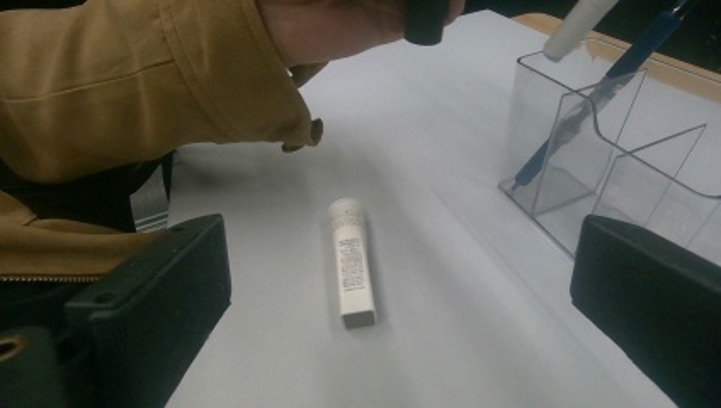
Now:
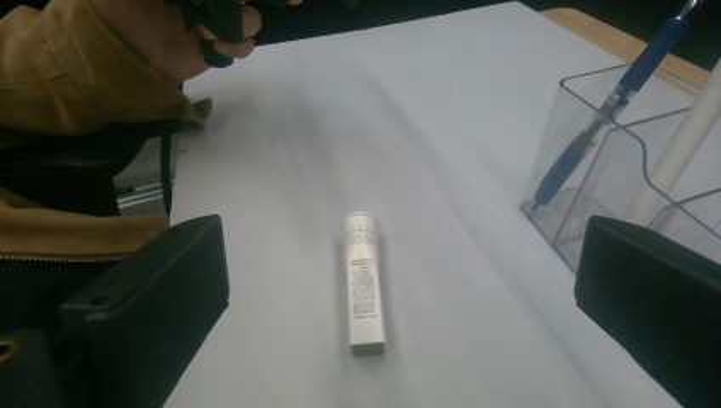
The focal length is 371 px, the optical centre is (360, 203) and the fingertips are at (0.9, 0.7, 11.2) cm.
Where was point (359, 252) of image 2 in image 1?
[346, 233]
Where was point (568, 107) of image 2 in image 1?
[530, 84]
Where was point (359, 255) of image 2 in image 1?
[347, 236]
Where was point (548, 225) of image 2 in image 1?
[526, 200]
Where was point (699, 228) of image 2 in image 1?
[659, 177]
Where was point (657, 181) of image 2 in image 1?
[606, 133]
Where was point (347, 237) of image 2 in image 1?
[335, 221]
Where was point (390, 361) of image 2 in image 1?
[380, 329]
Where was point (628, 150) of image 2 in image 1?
[581, 111]
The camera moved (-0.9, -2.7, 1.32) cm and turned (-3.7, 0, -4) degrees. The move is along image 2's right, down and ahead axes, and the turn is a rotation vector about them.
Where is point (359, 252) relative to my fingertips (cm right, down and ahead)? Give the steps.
Match in image 1: (346, 233)
Lens distortion: small
Without the rotation = (346, 233) rotated by (3.7, 0, 4) degrees = (345, 208)
Parallax in y = 208 - 252 = -44 px
Pixels from centre = 208 - 203 = 5 px
Depth = (focal length * move down - pixels from centre * move ahead) / parallax = (371 * (-2.7) - 5 * 1.32) / (-44) = (-1001.7 - 6.6) / (-44) = -1008.3 / (-44) = 22.9 cm
Right of the camera = (x - centre x) * depth / focal length = (359 - 360) * 22.9 / 371 = -0.1 cm
Down from the camera = (y - centre y) * depth / focal length = (252 - 203) * 22.9 / 371 = 3.0 cm
Offset = (right, down, depth) - fingertips = (-0.1, 3.0, 22.9) - (0.9, 0.7, 11.2) = (-1.0, 2.3, 11.7) cm
If I closed now, would that point be between the fingertips? no
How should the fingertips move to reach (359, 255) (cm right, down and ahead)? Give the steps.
Match in image 1: (347, 236)
Lens distortion: small
Without the rotation = (347, 236) rotated by (3.7, 0, 4) degrees = (346, 211)
Parallax in y = 211 - 255 = -44 px
Pixels from centre = 211 - 203 = 8 px
Depth = (focal length * move down - pixels from centre * move ahead) / parallax = (371 * (-2.7) - 8 * 1.32) / (-44) = (-1001.7 - 10.56) / (-44) = -1012.26 / (-44) = 23.0 cm
Right of the camera = (x - centre x) * depth / focal length = (359 - 360) * 23.0 / 371 = -0.1 cm
Down from the camera = (y - centre y) * depth / focal length = (255 - 203) * 23.0 / 371 = 3.2 cm
Offset = (right, down, depth) - fingertips = (-0.1, 3.2, 23.0) - (0.9, 0.7, 11.2) = (-1.0, 2.5, 11.8) cm
If I closed now, would that point be between the fingertips? no
